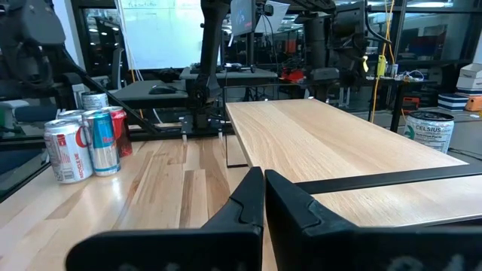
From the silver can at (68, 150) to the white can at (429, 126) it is 0.611 metres.
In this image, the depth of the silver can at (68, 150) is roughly 0.462 metres.
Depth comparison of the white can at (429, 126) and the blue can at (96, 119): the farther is the blue can.
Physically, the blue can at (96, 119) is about 0.140 metres in length.
